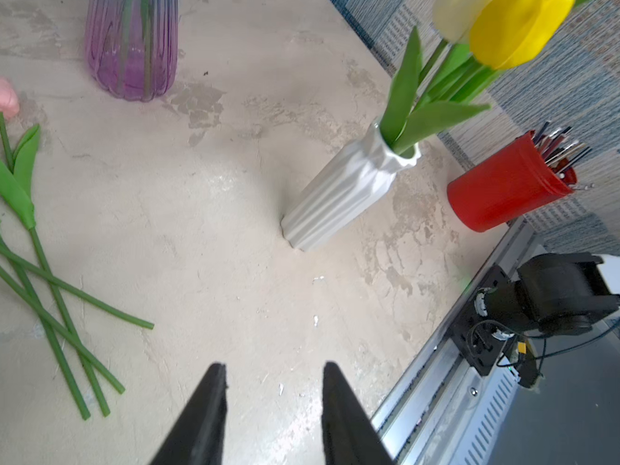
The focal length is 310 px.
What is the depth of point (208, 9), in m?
0.561
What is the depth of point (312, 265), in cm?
39.9
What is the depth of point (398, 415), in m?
0.354
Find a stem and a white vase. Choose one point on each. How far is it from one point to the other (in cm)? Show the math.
Stem: pixel (46, 316), depth ~ 26.0 cm
White vase: pixel (354, 181), depth ~ 28.7 cm
Difference in the image plane ~ 28.5 cm
Depth difference = 28.7 - 26.0 = 2.7 cm
Distance = sqrt(difference in the image plane**2 + depth difference**2) = sqrt(28.5**2 + 2.7**2) = 28.6 cm
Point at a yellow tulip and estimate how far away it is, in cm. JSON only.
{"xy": [518, 22], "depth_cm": 14.4}
